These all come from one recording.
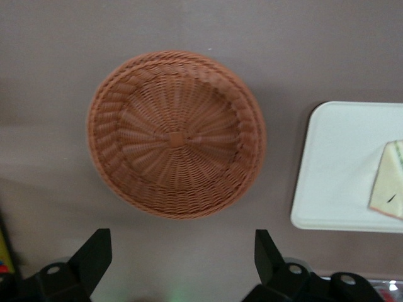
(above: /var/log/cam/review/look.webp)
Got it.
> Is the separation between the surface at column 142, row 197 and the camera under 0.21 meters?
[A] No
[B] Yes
A
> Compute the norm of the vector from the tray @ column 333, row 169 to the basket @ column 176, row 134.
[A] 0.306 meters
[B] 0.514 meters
A
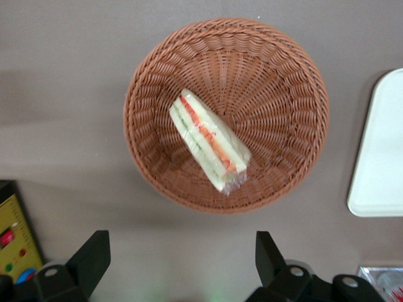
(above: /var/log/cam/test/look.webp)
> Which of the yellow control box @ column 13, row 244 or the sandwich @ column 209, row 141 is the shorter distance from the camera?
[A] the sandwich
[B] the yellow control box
A
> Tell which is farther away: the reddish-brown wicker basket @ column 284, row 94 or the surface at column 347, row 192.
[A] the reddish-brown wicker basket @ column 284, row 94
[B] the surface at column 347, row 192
B
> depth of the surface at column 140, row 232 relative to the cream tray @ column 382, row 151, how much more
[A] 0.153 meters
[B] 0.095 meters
B
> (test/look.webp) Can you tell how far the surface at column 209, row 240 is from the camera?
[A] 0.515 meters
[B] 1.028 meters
A
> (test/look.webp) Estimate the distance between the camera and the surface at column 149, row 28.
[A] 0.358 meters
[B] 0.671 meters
A
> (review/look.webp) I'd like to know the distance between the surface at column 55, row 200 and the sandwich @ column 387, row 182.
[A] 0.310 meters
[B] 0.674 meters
B
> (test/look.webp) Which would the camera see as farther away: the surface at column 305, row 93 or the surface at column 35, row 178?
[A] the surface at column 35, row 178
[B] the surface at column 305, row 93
A
